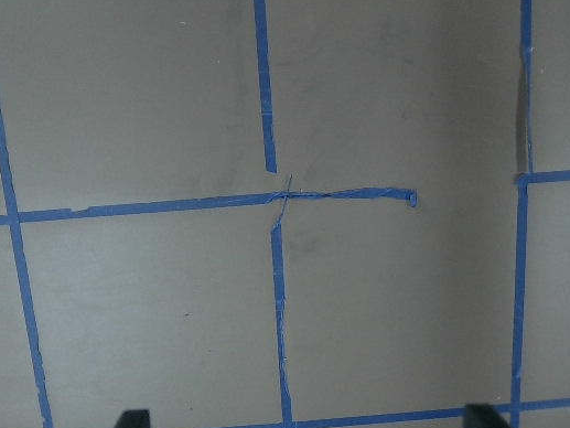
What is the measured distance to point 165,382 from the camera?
50.4cm

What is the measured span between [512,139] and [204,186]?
0.290m

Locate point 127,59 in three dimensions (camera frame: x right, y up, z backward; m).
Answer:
(-0.140, 0.137, -0.455)

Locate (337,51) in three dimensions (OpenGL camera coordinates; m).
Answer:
(0.047, 0.145, -0.465)

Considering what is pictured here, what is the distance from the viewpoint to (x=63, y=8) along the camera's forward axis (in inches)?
17.51

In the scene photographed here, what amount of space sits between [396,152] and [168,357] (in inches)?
11.70

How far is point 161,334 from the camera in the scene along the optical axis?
1.627 feet

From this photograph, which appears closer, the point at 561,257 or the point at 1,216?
the point at 1,216

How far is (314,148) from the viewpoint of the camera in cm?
47.8

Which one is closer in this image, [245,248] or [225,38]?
[225,38]

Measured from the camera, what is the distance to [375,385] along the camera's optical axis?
51.8cm

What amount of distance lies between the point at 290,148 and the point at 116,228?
0.180 m

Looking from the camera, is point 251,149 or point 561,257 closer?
point 251,149

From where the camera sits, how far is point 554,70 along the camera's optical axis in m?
0.480

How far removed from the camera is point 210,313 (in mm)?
496

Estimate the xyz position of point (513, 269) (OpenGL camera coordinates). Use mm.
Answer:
(223, -55, -508)

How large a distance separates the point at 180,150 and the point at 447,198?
0.835ft

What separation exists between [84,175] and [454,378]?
41.6 centimetres

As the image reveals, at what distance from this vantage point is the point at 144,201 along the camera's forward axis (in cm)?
47.5

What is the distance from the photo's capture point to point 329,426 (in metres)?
0.522

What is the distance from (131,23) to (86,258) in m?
0.218
